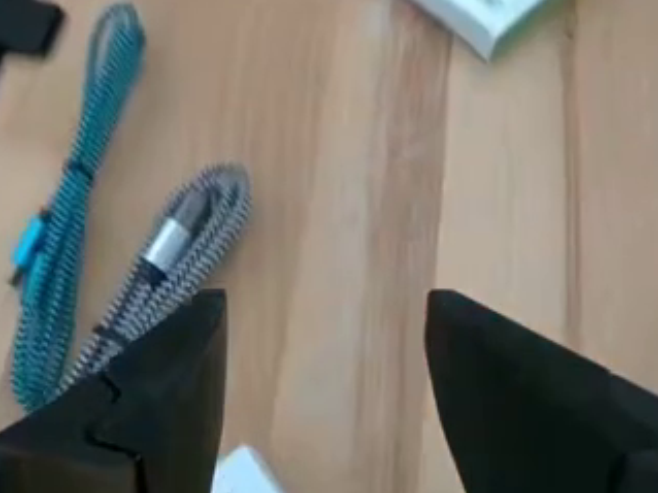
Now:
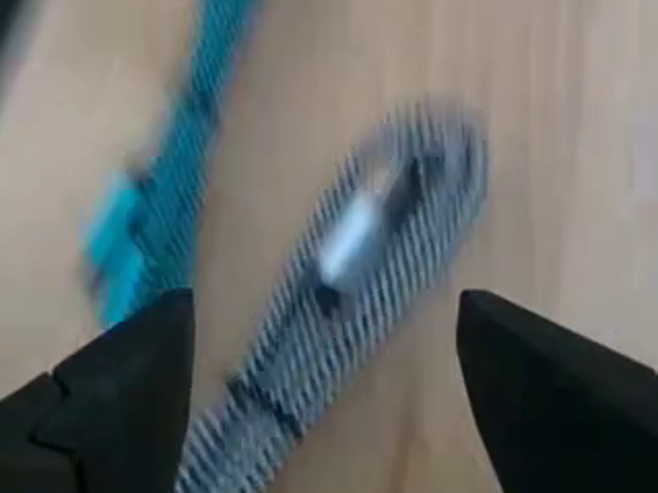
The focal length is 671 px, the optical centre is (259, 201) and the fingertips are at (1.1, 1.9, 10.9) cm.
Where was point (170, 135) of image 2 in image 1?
[62, 187]
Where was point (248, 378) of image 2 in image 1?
[107, 324]
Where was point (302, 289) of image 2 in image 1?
[140, 272]
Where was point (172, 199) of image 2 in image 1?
[64, 222]
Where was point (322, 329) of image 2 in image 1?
[145, 288]
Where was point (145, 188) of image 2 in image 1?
[47, 219]
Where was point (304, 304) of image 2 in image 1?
[141, 280]
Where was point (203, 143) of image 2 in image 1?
[84, 189]
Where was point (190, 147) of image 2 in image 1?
[76, 192]
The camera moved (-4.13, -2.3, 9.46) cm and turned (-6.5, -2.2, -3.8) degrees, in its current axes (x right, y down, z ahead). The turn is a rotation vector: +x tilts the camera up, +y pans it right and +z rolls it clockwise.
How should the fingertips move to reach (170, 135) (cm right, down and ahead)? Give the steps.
In image 1: (62, 187)
Lens distortion: small
With the camera's turn undone = (62, 187) rotated by (6.5, 2.2, 3.8) degrees = (92, 99)
Parallax in x = 92 - 170 = -78 px
Pixels from centre = 92 - 259 = -167 px
Depth = (focal length * move right - pixels from centre * move ahead) / parallax = (671 * (-4.13) - (-167) * 9.46) / (-78) = (-2771.23 - (-1579.82)) / (-78) = -1191.41 / (-78) = 15.3 cm
Right of the camera = (x - centre x) * depth / focal length = (170 - 259) * 15.3 / 671 = -2.0 cm
Down from the camera = (y - centre y) * depth / focal length = (135 - 201) * 15.3 / 671 = -1.5 cm
Offset = (right, down, depth) - fingertips = (-2.0, -1.5, 15.3) - (1.1, 1.9, 10.9) = (-3.1, -3.4, 4.4) cm
Between the fingers? no
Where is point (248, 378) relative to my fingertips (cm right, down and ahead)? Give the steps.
In image 1: (107, 324)
Lens distortion: small
With the camera's turn undone = (107, 324) rotated by (6.5, 2.2, 3.8) degrees = (131, 237)
Parallax in y = 237 - 378 = -141 px
Pixels from centre = 237 - 201 = 36 px
Depth = (focal length * move down - pixels from centre * move ahead) / parallax = (671 * (-2.3) - 36 * 9.46) / (-141) = (-1543.3 - 340.56) / (-141) = -1883.86 / (-141) = 13.4 cm
Right of the camera = (x - centre x) * depth / focal length = (248 - 259) * 13.4 / 671 = -0.2 cm
Down from the camera = (y - centre y) * depth / focal length = (378 - 201) * 13.4 / 671 = 3.5 cm
Offset = (right, down, depth) - fingertips = (-0.2, 3.5, 13.4) - (1.1, 1.9, 10.9) = (-1.3, 1.6, 2.5) cm
Between the fingers? no
